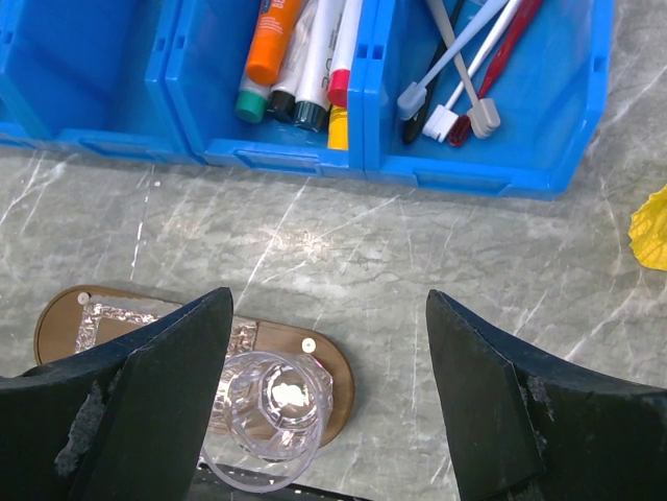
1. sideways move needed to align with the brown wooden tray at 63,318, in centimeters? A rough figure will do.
left by 26 centimeters
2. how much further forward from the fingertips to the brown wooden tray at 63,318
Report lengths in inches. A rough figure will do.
about 4 inches
